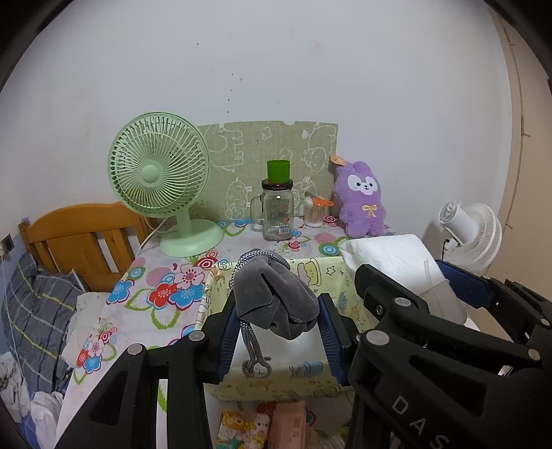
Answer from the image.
For this image, is the camera closer to the green cup located at (278, 171) or not, when compared with the gray pouch located at (276, 301)? (Y/N)
Answer:
N
When you look at this photo, can you tell me which of the two, the spot at pixel (174, 134) or the white towel located at (393, 259), is positioned farther away from the camera that took it?
Answer:
The spot at pixel (174, 134)
Find the distance between the green fan located at (159, 180) and the camera. Round it.
Answer:
Approximately 32 centimeters
Estimate how far from the lens the desk located at (152, 307) is. Round it.
Answer:
Approximately 32 centimeters
